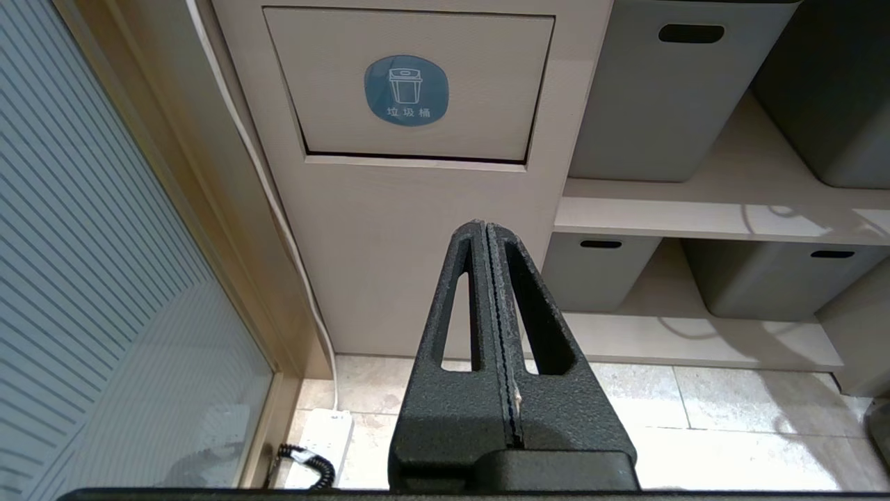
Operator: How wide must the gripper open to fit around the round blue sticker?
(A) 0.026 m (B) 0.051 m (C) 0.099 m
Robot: C
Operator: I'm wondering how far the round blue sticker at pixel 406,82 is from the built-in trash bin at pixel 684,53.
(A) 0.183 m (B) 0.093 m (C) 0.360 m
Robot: C
